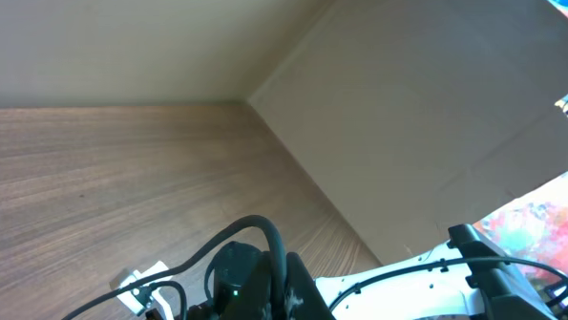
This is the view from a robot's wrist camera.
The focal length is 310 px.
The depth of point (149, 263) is 19 inches.
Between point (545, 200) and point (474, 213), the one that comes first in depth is point (474, 213).
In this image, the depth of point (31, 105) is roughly 20 inches.
